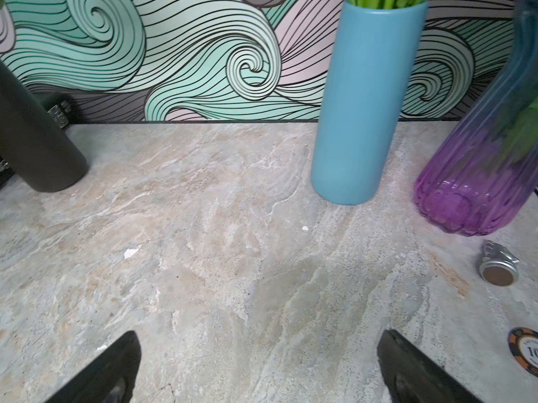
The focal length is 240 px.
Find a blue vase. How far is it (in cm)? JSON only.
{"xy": [377, 35], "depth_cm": 21.3}
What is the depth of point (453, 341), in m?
0.242
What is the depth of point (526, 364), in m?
0.225
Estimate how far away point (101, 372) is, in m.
0.074
